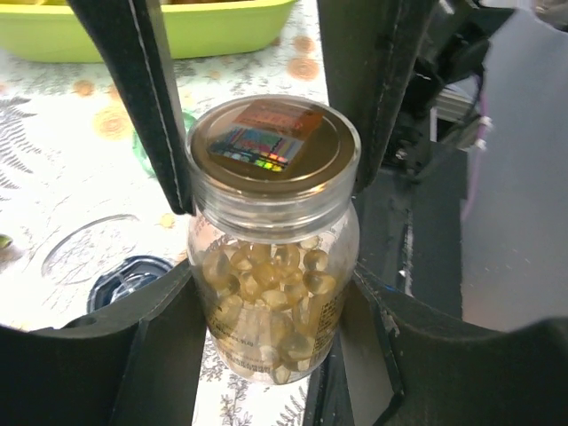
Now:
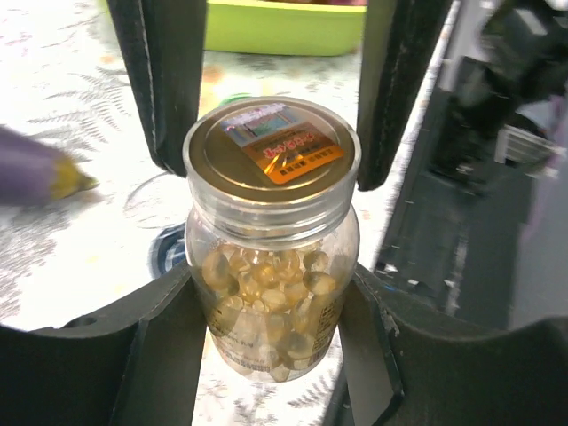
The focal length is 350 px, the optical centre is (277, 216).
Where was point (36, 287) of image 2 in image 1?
out of view
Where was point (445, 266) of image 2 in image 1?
[397, 256]
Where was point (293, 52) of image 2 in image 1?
[210, 53]
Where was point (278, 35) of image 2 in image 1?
[190, 39]
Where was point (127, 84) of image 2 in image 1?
[28, 115]
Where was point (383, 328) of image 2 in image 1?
on the gripper
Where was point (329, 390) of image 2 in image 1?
[302, 408]
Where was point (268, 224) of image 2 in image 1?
moved
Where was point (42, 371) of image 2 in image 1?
on the gripper
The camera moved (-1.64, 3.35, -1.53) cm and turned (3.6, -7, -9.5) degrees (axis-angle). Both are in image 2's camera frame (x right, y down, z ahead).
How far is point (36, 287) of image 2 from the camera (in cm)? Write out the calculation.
In image 1: out of view, so can't triangulate
Depth by eye ≈ 28.2 cm
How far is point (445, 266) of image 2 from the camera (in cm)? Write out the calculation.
In image 1: (397, 256)
Lens distortion: small
Corrected for the turn = (397, 256) rotated by (-3.6, 7, 9.5) degrees = (438, 305)
Parallax in y = 305 − 266 = 39 px
Pixels from centre = 305 − 216 = 89 px
Depth = (focal length × move down − pixels from centre × move ahead) ÷ parallax = (350 × 3.35 − 89 × (-1.53)) ÷ 39 = (1172.5 − (-136.17)) ÷ 39 = 1308.67 ÷ 39 = 33.6 cm
